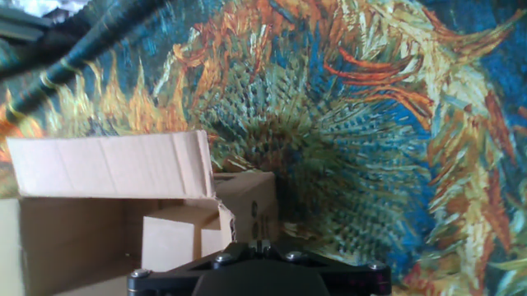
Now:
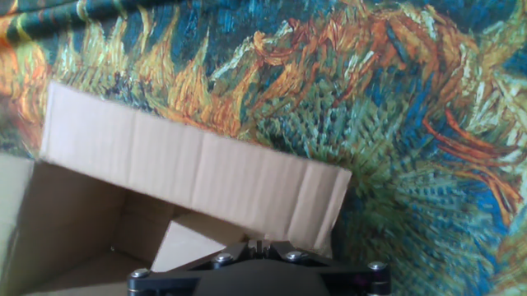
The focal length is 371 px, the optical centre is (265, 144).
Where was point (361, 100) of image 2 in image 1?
[270, 68]
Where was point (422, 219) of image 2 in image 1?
[349, 149]
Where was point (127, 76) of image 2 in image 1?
[96, 117]
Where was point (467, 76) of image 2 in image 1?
[346, 12]
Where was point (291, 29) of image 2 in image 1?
[198, 32]
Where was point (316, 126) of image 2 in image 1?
[243, 103]
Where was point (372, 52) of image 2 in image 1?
[264, 25]
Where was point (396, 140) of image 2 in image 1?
[308, 90]
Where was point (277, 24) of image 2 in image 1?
[187, 32]
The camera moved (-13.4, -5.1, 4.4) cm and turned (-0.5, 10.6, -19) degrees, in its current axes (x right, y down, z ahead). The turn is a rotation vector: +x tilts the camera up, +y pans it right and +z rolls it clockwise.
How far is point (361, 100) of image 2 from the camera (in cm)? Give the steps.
Match in image 1: (270, 68)
Lens distortion: small
Corrected for the turn = (270, 68) rotated by (0.5, -10.6, 19) degrees = (227, 58)
Disparity in x = 227 - 361 = -134 px
Pixels from centre = 227 - 265 = -38 px
Depth = (focal length * move right - pixels from centre * move ahead) / disparity = (371 * (-13.4) - (-38) * 4.4) / (-134) = (-4971.4 - (-167.2)) / (-134) = -4804.2 / (-134) = 35.9 cm
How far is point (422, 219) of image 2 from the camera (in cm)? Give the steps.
Match in image 1: (349, 149)
Lens distortion: small
Corrected for the turn = (349, 149) rotated by (0.5, -10.6, 19) degrees = (275, 161)
Disparity in x = 275 - 422 = -147 px
Pixels from centre = 275 - 265 = 10 px
Depth = (focal length * move right - pixels from centre * move ahead) / disparity = (371 * (-13.4) - 10 * 4.4) / (-147) = (-4971.4 - 44) / (-147) = -5015.4 / (-147) = 34.1 cm
